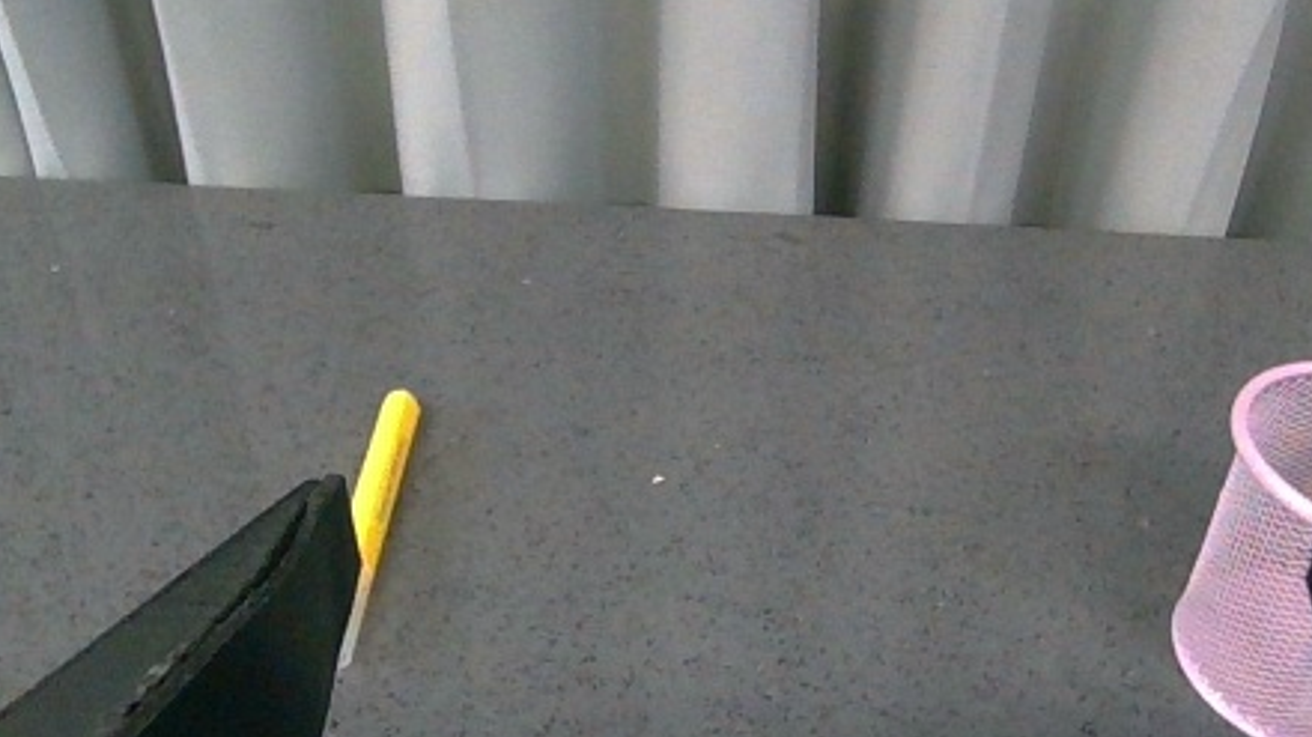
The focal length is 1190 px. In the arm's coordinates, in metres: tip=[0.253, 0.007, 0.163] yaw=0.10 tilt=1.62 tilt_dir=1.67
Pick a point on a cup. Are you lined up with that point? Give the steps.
Cup: pixel (1256, 595)
Going straight down, the gripper lands: below the image
Error right in the image ≈ 0.163 m
Error up in the image ≈ 0.197 m
Image right, in the arm's axes = (cos(yaw), sin(yaw)) = (cos(0.10), sin(0.10)) = (0.995, 0.100)
Image up, in the arm's axes = (-sin(yaw), cos(yaw)) = (-0.100, 0.995)
Move = error right · image right + error up · image up = 0.163 · (0.995, 0.100) + 0.197 · (-0.100, 0.995) = (0.142, 0.212) m
Goal = tip + move = (0.253, 0.007) + (0.142, 0.212) = (0.395, 0.219) m
Distance to move = √(0.142² + 0.212²) = 0.255 m
Lined up (within 0.02 m)? 0.255 ≥ 0.02, so no
